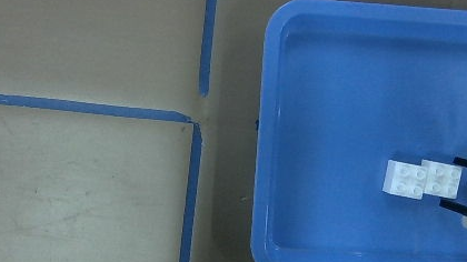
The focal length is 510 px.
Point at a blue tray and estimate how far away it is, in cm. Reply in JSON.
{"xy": [370, 83], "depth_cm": 50.9}
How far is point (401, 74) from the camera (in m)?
0.510
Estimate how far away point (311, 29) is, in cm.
50.2
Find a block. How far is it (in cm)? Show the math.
Position in the image: (405, 180)
Edge pixels: (385, 176), (425, 183)
Apparent size = √((425 − 385)² + (183 − 176)²) = 41 px
Physical size ≈ 3.7 cm
Depth = focal length × physical size ÷ apparent size = 510 × 3.7 ÷ 41 = 46.0 cm
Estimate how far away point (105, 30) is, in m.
0.497
